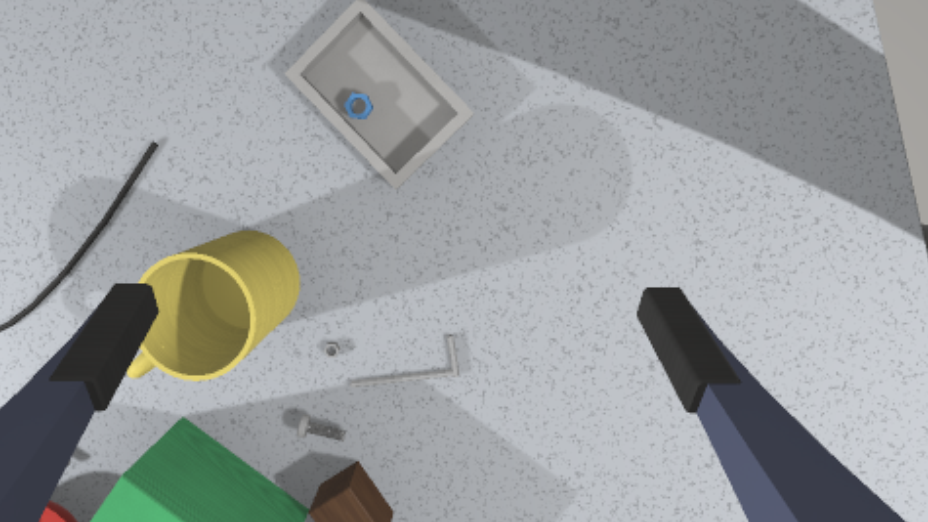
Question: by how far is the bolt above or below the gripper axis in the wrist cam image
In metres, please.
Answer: Down by 0.256 meters.

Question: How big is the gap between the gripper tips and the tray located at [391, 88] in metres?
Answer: About 0.268 meters.

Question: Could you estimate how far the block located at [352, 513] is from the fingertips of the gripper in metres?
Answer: About 0.310 meters.

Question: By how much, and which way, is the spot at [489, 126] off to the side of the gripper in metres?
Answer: Right by 0.058 meters.

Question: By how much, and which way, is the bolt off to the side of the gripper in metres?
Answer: Left by 0.059 meters.

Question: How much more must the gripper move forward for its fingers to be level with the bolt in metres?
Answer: About 0.161 meters.

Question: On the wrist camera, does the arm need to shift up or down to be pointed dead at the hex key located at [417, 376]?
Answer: Down.

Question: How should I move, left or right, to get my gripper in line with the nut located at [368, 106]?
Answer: Left.

